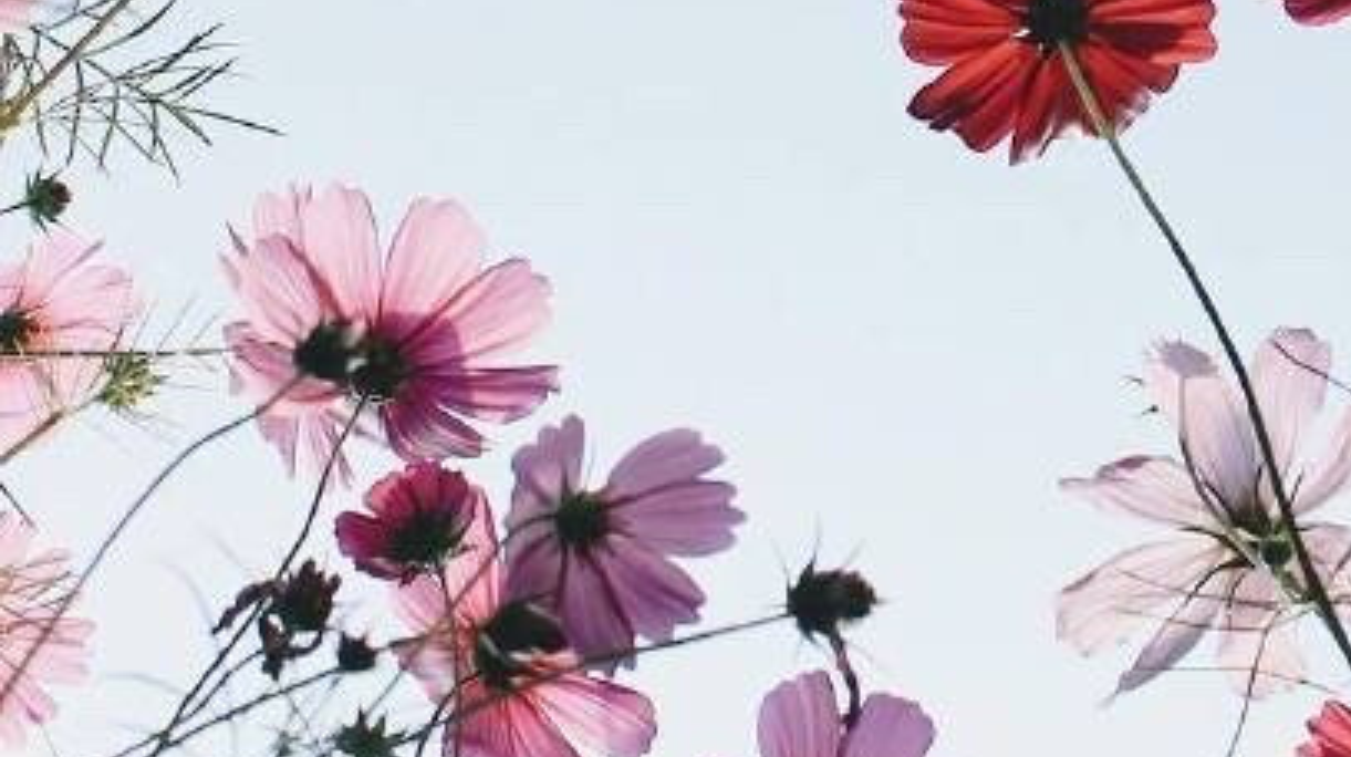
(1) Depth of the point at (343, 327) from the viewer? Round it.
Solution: Around 70 cm.
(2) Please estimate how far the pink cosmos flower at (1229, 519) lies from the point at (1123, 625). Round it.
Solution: Roughly 3 cm in a straight line.
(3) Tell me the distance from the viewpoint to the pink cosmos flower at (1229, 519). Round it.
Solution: It's 74 cm away.
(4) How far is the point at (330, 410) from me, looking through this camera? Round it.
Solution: About 71 cm from the camera.
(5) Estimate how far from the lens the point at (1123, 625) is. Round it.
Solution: About 74 cm from the camera.
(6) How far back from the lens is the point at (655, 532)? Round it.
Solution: Depth: 71 cm.
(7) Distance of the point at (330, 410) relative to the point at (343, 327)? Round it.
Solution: Just about 2 cm.
